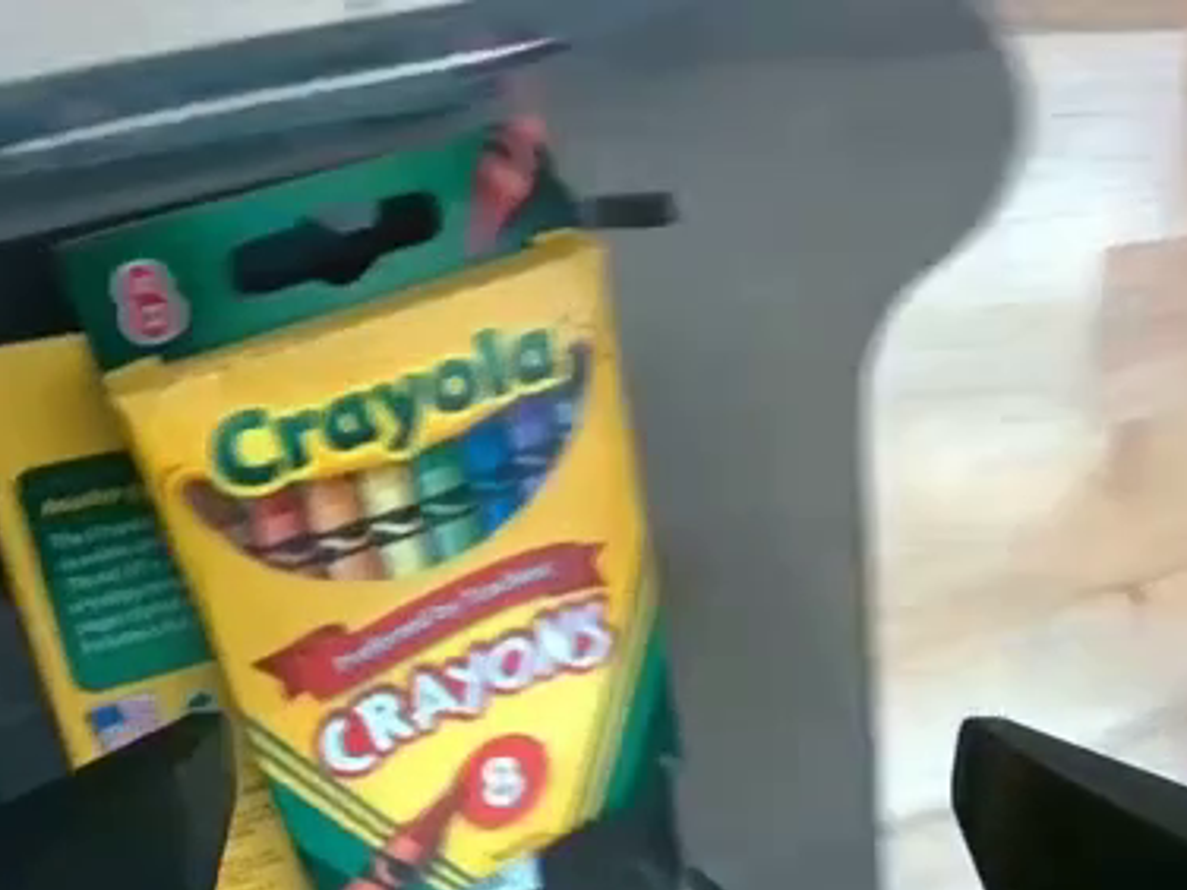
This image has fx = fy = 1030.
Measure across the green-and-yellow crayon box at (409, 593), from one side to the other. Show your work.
Physical size ≈ 7.3 cm
Edge pixels: (219, 665), (639, 507)
Apparent size = √((639 - 219)² + (665 - 507)²) = 449 px
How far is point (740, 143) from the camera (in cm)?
20.1
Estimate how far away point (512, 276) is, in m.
0.15
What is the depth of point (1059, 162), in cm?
23.7
